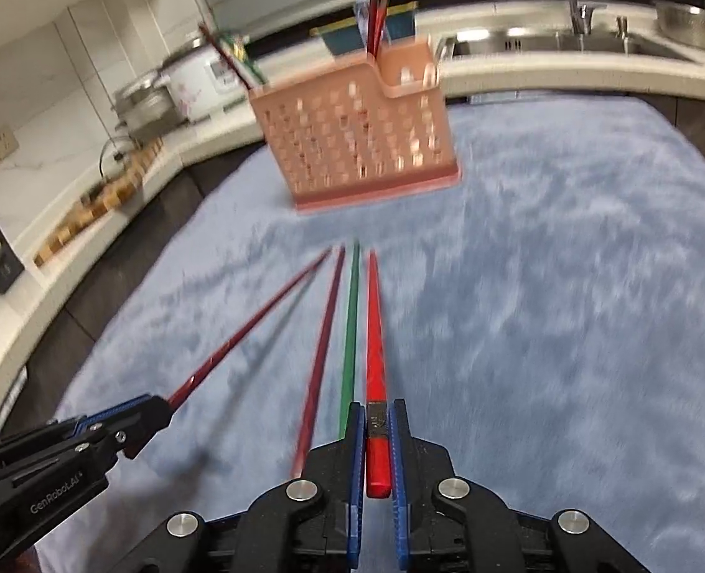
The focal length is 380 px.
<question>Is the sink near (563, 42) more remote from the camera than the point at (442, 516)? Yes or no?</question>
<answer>yes</answer>
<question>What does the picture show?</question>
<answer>Black grippers hold red sticks over a blue cloth-covered surface in a kitchen, with more sticks and a pink perforated basket ahead.</answer>
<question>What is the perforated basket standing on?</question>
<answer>A blue cloth</answer>
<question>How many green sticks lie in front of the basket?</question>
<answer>One</answer>
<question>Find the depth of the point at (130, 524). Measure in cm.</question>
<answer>It's roughly 19.8 cm from the lens.</answer>
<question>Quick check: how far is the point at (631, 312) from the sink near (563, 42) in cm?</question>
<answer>My estimate is 98.9 cm.</answer>
